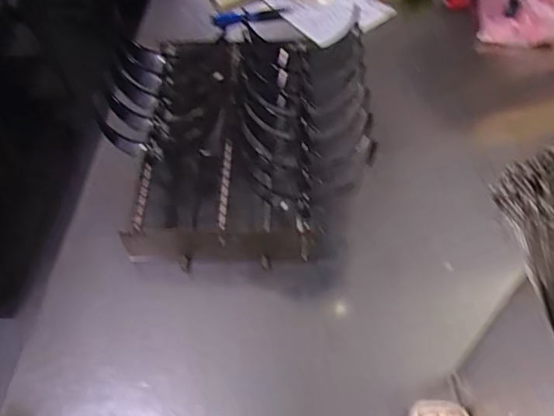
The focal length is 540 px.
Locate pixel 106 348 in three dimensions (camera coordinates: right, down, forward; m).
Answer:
(-0.448, 0.368, 1.415)

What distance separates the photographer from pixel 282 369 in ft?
3.673

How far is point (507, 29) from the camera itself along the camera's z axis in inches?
30.99

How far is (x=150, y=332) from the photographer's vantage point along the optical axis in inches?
52.34

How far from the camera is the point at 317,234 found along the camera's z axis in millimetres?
564

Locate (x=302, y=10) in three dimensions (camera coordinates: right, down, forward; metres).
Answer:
(0.039, -0.309, 0.843)

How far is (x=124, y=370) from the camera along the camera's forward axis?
138.9 cm

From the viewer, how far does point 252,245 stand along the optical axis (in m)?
0.569

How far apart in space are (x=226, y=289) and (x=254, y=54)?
0.550 m

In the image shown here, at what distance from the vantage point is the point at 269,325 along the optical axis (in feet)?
3.629

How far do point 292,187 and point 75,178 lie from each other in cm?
110.3

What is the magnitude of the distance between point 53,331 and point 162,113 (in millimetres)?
1055

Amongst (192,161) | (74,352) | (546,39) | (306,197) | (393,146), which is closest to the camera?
(306,197)

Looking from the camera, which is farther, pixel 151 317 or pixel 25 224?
pixel 25 224

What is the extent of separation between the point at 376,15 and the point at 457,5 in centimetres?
13.0

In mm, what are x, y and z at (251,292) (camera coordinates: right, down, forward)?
(-51, 170, 1085)

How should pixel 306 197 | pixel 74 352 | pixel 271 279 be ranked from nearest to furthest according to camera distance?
pixel 306 197, pixel 271 279, pixel 74 352

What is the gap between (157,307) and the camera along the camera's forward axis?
1318mm

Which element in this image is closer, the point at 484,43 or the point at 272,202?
the point at 272,202

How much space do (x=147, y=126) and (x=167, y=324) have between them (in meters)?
0.755

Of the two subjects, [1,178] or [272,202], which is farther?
[1,178]

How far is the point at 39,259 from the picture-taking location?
5.331 feet

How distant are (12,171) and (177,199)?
94.2 cm
